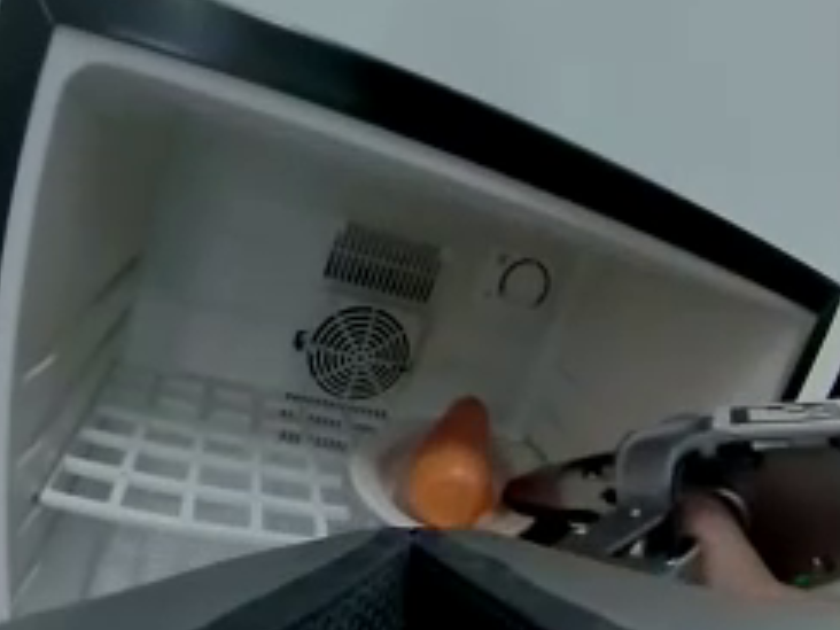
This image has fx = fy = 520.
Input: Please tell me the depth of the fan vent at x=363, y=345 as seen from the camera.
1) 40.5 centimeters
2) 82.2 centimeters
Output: 1
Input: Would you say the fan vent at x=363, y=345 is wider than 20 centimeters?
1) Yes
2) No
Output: 2
